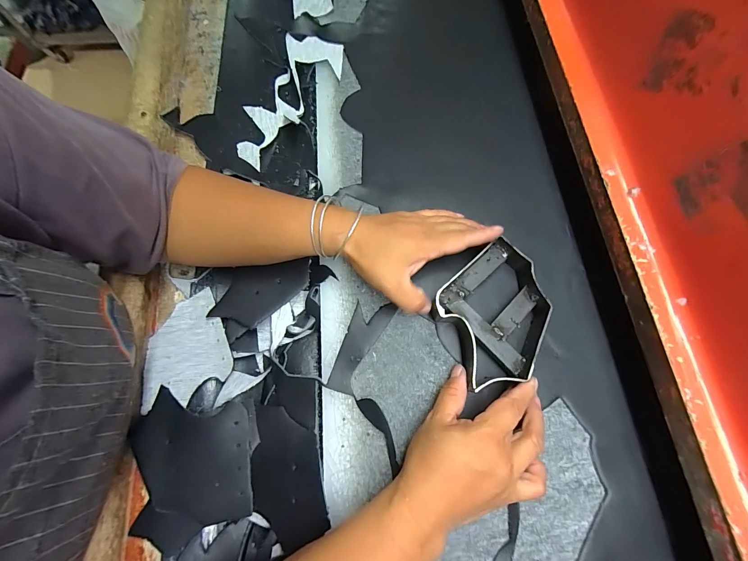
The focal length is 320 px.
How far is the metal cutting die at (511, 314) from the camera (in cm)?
32.0
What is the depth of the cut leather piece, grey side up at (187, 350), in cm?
32.6
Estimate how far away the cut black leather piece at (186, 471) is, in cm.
29.7
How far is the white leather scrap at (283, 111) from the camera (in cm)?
44.1
